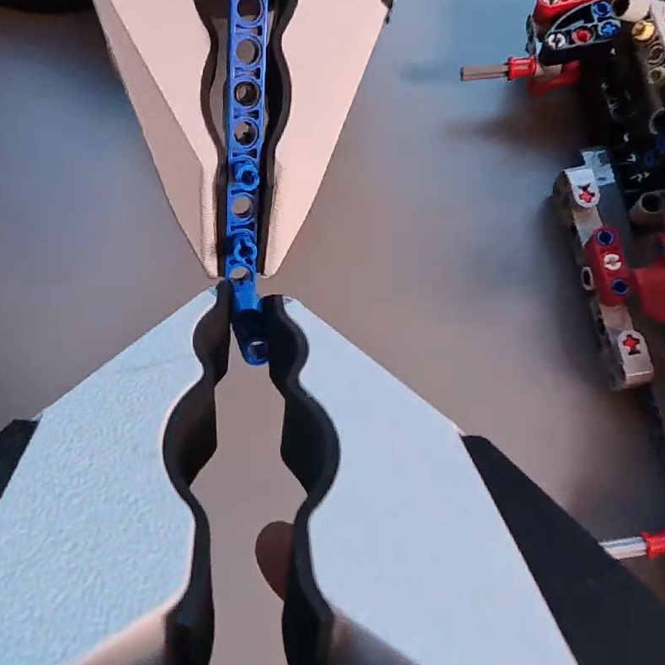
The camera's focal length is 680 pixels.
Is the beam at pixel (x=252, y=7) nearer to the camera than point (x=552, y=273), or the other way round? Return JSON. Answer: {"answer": "beam at pixel (x=252, y=7)"}
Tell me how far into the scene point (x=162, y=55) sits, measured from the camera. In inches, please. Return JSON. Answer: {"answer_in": 5.6}
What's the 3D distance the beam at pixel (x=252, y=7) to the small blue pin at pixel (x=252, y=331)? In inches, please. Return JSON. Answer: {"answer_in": 2.7}
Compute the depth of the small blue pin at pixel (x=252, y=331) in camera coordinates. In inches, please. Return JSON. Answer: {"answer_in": 5.6}
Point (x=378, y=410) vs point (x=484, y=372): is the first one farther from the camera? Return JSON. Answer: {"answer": false}
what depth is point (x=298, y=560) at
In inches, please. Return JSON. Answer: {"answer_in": 2.9}
